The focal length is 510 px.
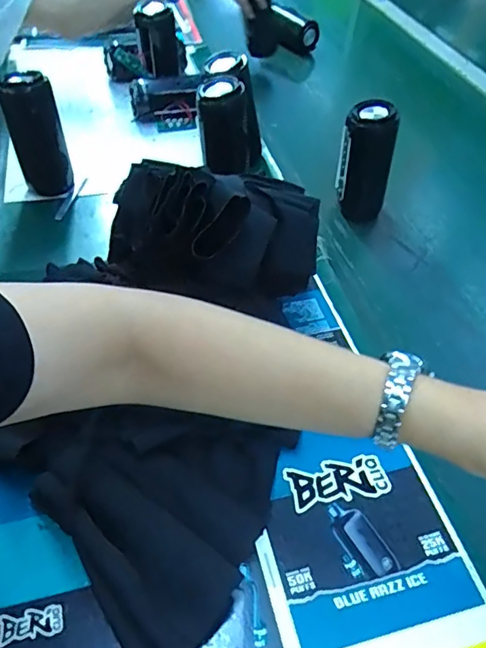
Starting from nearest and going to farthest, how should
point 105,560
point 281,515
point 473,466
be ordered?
point 473,466
point 105,560
point 281,515

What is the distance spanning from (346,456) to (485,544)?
127 millimetres

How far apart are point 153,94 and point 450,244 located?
0.482 m

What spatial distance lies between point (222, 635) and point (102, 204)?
20.78 inches

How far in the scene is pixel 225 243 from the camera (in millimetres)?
432

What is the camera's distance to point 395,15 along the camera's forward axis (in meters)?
1.199

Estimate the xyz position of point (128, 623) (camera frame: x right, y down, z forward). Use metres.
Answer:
(-0.079, 0.207, 0.355)

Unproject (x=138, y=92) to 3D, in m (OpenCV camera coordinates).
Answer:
(-0.158, -0.349, 0.773)

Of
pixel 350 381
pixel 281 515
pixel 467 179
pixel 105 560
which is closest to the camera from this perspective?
pixel 350 381

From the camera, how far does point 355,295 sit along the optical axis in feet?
1.996

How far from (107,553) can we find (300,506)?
0.508 ft

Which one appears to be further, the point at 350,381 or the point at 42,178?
the point at 42,178

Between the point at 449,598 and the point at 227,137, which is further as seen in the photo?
the point at 227,137

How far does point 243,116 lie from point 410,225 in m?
0.264

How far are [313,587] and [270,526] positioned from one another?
0.053 metres

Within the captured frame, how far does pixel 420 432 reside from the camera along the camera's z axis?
0.277m

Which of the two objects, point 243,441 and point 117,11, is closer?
point 243,441

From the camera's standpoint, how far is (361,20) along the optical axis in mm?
1286

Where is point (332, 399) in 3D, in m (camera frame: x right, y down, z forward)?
(0.054, 0.045, 0.310)

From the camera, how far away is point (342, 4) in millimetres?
1300

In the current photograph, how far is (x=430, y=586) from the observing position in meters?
0.381

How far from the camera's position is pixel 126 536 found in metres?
0.381

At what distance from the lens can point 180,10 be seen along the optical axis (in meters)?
1.027
